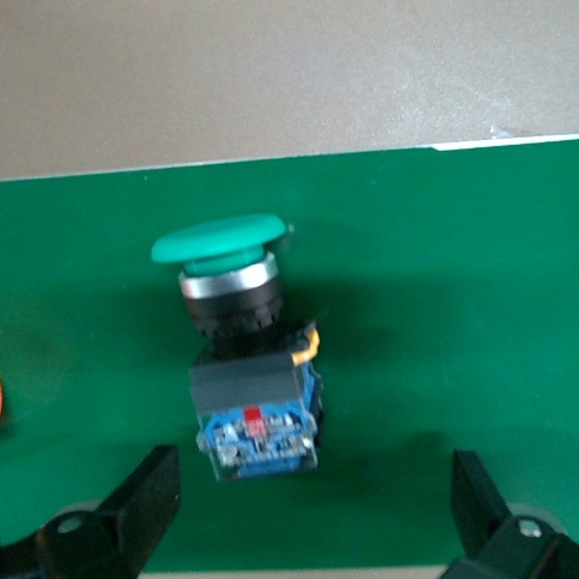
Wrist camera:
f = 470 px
> Please give the three-axis offset from the jaws to the green-capped button at [244, 357].
The end effector reaches the green-capped button at [244, 357] with its fingertips after moving 2.0 cm left, 4.3 cm up and 2.3 cm back.
